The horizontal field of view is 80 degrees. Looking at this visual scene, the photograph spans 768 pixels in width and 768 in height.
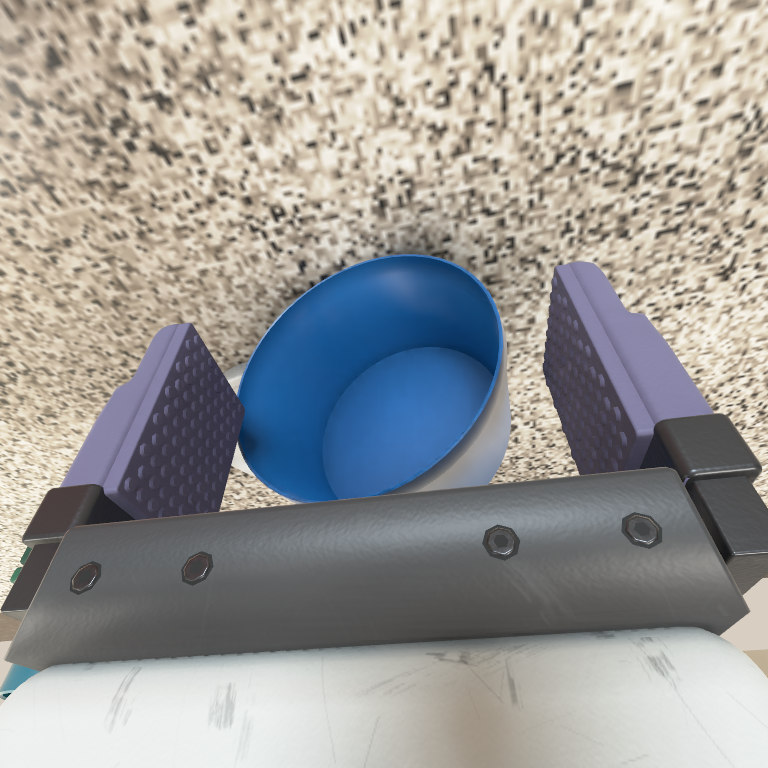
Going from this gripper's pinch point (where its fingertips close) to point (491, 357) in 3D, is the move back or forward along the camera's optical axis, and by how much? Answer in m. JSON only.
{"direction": "forward", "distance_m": 0.046}

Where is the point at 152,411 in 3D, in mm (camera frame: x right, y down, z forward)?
(-52, 6, 102)

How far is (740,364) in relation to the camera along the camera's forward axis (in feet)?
0.739

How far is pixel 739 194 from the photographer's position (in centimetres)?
16.2

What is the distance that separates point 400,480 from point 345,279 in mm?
84

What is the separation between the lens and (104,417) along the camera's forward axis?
0.101m

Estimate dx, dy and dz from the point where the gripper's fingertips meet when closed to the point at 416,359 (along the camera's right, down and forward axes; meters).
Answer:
(0.017, -0.001, 0.078)

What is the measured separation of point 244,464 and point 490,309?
0.184 metres

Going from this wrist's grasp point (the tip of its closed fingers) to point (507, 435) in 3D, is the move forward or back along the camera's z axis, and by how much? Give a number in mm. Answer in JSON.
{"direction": "forward", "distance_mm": 33}

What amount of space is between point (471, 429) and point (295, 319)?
9.7cm

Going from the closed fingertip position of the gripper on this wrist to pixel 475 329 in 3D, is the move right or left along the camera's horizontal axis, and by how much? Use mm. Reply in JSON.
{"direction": "right", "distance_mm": 37}

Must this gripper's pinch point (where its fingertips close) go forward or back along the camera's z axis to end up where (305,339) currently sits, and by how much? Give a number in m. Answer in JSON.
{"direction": "forward", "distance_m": 0.063}

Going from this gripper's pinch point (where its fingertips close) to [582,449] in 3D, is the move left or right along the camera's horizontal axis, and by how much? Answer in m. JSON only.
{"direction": "right", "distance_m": 0.049}

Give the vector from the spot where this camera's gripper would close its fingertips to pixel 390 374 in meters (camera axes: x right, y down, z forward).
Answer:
(0.005, 0.006, 0.079)

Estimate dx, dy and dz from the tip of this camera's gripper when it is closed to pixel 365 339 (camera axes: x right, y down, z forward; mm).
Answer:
(-7, -10, 76)

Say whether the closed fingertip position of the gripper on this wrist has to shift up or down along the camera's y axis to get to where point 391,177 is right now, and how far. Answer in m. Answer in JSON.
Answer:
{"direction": "up", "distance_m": 0.061}

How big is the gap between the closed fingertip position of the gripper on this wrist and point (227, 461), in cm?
5.5

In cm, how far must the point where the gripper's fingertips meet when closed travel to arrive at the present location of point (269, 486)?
5.4

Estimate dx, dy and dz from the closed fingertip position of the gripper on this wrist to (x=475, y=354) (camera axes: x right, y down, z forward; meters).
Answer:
(0.041, -0.002, 0.061)

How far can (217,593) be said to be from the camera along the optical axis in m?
0.063
